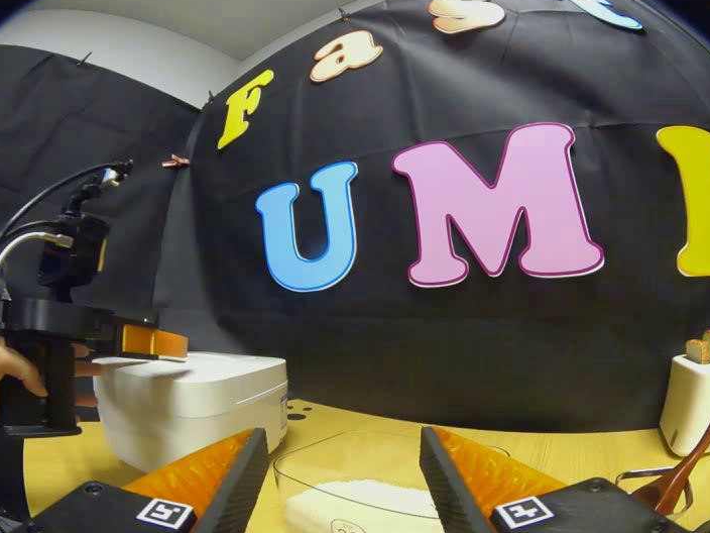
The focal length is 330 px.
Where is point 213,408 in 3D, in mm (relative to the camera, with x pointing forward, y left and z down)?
(295, 153, 172)

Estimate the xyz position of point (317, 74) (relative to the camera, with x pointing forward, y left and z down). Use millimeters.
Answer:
(802, 102, -650)

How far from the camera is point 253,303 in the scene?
832mm

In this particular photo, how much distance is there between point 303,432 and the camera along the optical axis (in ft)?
1.938

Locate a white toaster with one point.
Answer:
[703, 399]

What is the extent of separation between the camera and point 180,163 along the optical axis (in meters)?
1.009

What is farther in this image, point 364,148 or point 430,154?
point 364,148

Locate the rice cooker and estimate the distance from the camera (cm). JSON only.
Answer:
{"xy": [194, 406], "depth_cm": 28.1}

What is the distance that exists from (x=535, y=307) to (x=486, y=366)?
157mm

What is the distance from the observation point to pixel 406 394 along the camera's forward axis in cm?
63.7

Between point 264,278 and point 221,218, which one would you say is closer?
point 264,278

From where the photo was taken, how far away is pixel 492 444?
0.481 m

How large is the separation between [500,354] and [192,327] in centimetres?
89.4

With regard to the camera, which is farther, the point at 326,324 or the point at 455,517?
the point at 326,324

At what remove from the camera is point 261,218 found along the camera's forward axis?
818 millimetres

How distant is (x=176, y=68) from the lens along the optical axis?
120.9 cm

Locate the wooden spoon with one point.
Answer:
[701,439]

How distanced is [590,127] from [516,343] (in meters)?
0.490

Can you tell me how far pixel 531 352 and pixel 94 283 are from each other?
106.1cm

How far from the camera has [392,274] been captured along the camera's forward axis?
25.29 inches

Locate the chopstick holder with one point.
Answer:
[652,489]
